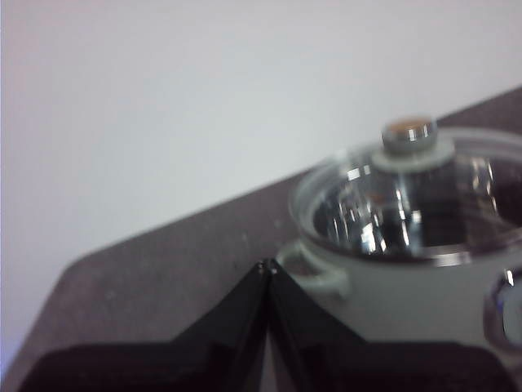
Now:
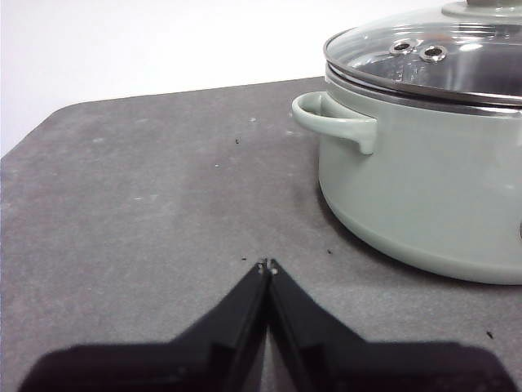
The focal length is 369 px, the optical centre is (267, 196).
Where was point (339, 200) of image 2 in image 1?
hidden
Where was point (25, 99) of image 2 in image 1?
[35, 265]
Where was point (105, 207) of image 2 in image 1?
hidden
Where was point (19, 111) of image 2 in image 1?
[31, 278]
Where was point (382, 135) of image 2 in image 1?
[353, 281]
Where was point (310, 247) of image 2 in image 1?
hidden
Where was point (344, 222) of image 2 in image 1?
hidden
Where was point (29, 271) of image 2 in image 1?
out of view
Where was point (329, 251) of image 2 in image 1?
hidden
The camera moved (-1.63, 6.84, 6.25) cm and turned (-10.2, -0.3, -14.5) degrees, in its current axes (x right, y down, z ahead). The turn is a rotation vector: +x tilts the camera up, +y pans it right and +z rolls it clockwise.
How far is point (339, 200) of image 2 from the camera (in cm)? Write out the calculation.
Same point in image 1: hidden, so can't triangulate
Depth by eye ≈ 30.0 cm
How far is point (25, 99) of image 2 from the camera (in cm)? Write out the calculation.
Same point in image 1: (35, 265)
Lens distortion: small
Corrected for the turn = (35, 265) rotated by (10.2, 0.3, 14.5) degrees = (37, 140)
Shift in y = 140 - 99 = 41 px
Pixels from centre = 140 - 196 = -56 px
Depth = (focal length × move down - pixels from centre × move ahead) / shift = (369 × 6.84 - (-56) × 6.25) / 41 = (2523.96 - (-350)) / 41 = 2873.96 / 41 = 70.1 cm
